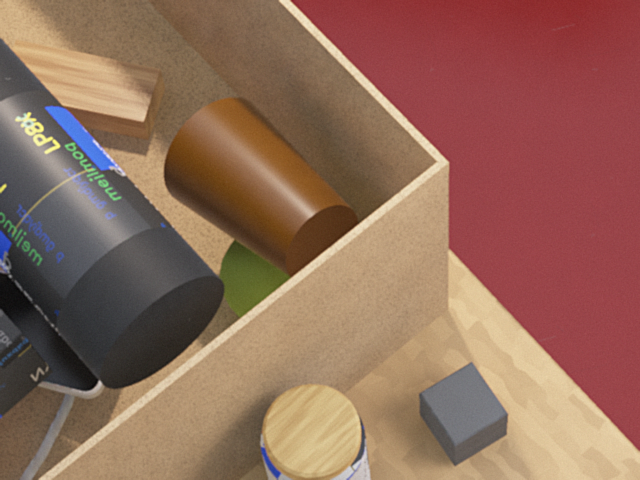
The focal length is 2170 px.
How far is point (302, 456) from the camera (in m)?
1.254
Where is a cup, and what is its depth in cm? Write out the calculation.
Pixel: (255, 185)
Endpoints: (215, 225), (297, 150)
Size in pixels = sqrt((297 - 215)**2 + (225 - 150)**2) = 111 px
Actual size ~ 6.8 cm
Distance from the camera = focal length * actual size / size in pixels = 2170 * 6.8 / 111 = 132.9 cm
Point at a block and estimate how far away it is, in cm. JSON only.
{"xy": [98, 88], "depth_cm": 146.1}
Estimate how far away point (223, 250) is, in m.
1.438
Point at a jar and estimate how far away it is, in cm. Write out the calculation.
Pixel: (314, 437)
Endpoints: (262, 432), (364, 432)
Size in pixels = 364 - 262 = 102 px
Actual size ~ 5.9 cm
Distance from the camera = focal length * actual size / size in pixels = 2170 * 5.9 / 102 = 125.5 cm
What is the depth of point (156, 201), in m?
1.455
